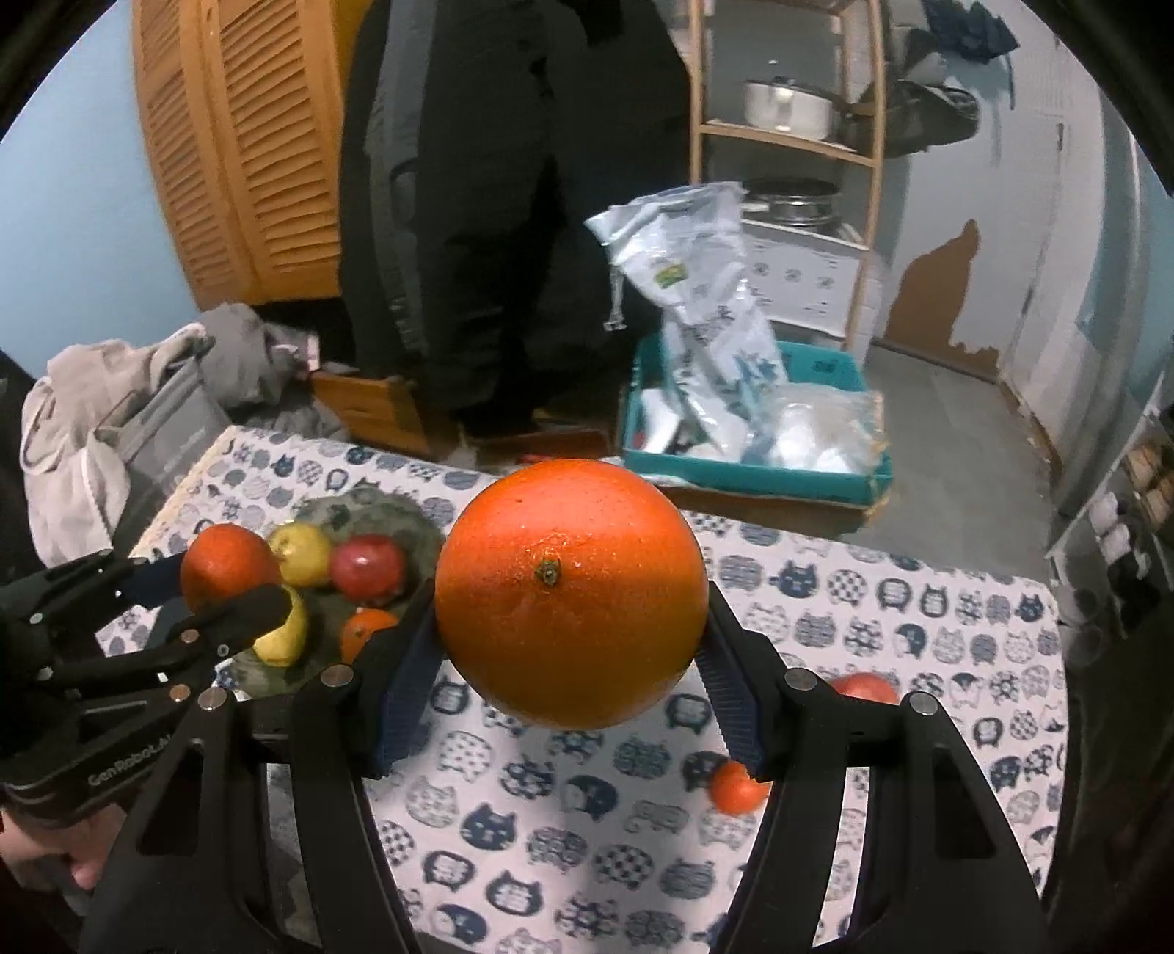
Quick check: the big orange at (571, 604) wider than 2.6 cm?
Yes

Nearer to camera: the table at (844, 610), or the big orange at (571, 604)?
The big orange

